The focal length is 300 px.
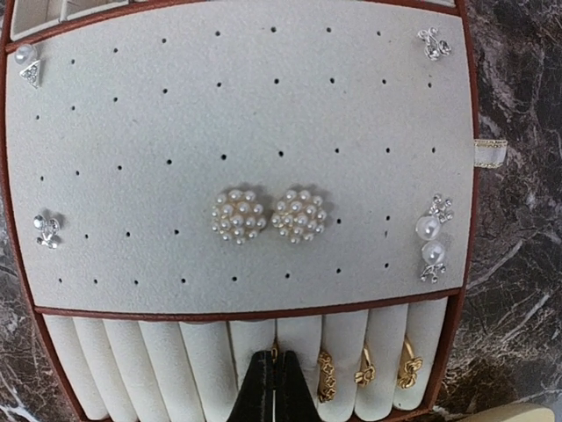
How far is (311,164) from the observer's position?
75mm

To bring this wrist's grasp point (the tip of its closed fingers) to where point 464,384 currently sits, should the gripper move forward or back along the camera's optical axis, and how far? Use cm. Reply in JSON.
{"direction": "forward", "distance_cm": 3.3}

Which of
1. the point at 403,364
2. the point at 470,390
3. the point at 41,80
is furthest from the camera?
the point at 470,390

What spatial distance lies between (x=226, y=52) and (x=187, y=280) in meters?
0.062

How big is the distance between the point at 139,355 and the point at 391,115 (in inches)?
4.19

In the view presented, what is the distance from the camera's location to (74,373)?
0.088 meters

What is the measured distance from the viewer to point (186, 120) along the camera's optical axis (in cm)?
7.2

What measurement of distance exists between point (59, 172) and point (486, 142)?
0.126 metres

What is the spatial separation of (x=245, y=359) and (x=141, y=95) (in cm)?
8.3

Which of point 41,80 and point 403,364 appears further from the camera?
point 403,364

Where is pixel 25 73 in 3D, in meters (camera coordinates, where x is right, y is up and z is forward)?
(-0.076, 0.042, 0.064)

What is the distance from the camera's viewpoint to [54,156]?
0.071 m

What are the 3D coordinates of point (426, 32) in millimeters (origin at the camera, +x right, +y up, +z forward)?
(44, 51, 68)

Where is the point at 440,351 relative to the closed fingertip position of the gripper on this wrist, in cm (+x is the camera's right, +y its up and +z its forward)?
(6.3, -0.1, 0.1)

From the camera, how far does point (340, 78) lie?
7.1 cm

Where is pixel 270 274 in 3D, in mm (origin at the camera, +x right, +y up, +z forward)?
(-1, -17, 81)

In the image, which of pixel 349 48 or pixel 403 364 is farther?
pixel 403 364

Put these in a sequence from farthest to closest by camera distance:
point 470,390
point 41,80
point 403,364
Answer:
point 470,390 → point 403,364 → point 41,80

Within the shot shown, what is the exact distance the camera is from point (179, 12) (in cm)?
6.5

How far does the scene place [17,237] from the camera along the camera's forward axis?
0.248ft

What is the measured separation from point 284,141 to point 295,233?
23 millimetres

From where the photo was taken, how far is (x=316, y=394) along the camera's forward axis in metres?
0.092

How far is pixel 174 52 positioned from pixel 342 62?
44 mm

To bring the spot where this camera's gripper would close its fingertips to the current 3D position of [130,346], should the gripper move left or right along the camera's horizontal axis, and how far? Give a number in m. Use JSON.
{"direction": "left", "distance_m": 0.047}

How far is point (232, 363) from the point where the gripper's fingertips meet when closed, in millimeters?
15

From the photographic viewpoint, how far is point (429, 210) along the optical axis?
0.256ft
